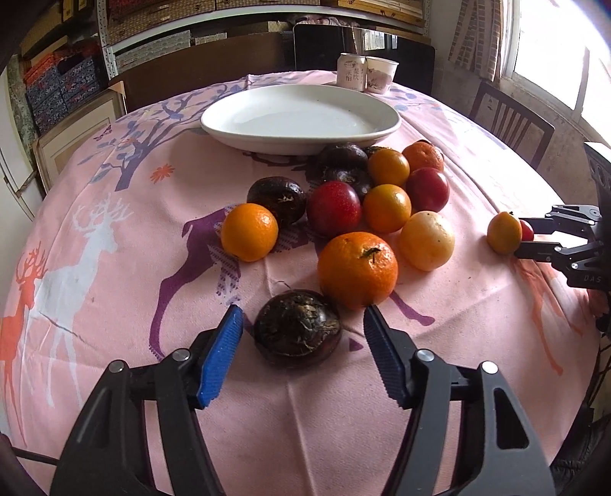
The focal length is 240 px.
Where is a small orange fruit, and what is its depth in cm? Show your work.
Position in the image: (249, 229)
Edge pixels: (235, 256), (263, 207)
Size in the image = sqrt((263 - 235)^2 + (256 - 207)^2) = 56 px
Actual size: about 3.5 cm
Depth = focal length * actual size / size in the image = 240 * 3.5 / 56 = 15.0 cm
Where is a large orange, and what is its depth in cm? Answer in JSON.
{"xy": [357, 264], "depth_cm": 11.3}
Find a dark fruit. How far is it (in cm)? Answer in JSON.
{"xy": [298, 326], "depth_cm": 10.2}
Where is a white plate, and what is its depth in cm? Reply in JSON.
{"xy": [285, 119], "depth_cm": 29.1}
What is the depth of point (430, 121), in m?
0.324
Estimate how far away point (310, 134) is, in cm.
25.6
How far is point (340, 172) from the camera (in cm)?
18.6
